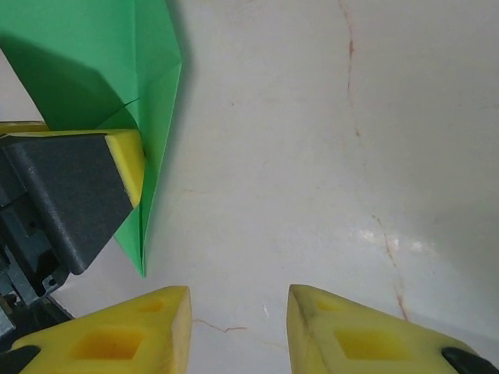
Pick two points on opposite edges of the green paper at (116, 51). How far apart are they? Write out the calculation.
Actual size ≈ 6.8 cm
Endpoints: (34, 101), (169, 19)
Size in the image = √((169 - 34)² + (101 - 19)²) = 158 px
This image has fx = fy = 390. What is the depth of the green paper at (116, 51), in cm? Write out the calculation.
Distance from the camera = focal length · actual size / size in the image = 390 · 6.8 / 158 = 16.8 cm
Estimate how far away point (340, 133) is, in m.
0.114
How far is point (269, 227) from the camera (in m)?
0.145
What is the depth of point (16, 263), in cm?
14.5
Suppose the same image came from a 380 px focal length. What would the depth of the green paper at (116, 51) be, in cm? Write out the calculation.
Distance from the camera = focal length · actual size / size in the image = 380 · 6.8 / 158 = 16.4 cm
